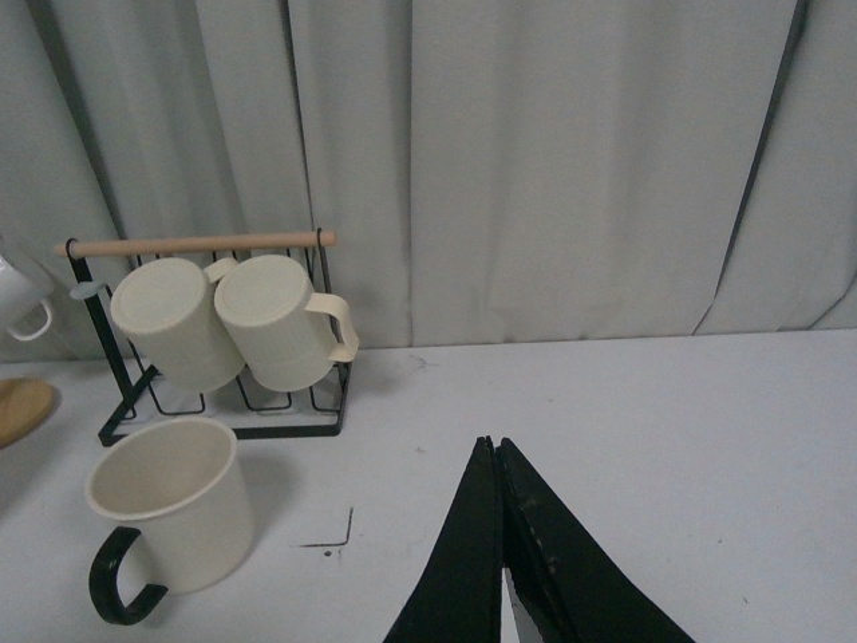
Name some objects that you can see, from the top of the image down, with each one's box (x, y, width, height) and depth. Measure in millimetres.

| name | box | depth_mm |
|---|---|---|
| gray curtain | [0, 0, 857, 360] | 486 |
| black metal dish rack | [58, 229, 294, 217] | 512 |
| white mug | [0, 237, 54, 105] | 465 |
| white mug | [214, 255, 145, 136] | 418 |
| white mug | [111, 257, 133, 135] | 404 |
| round wooden board | [0, 378, 55, 71] | 541 |
| white mug | [86, 418, 168, 206] | 401 |

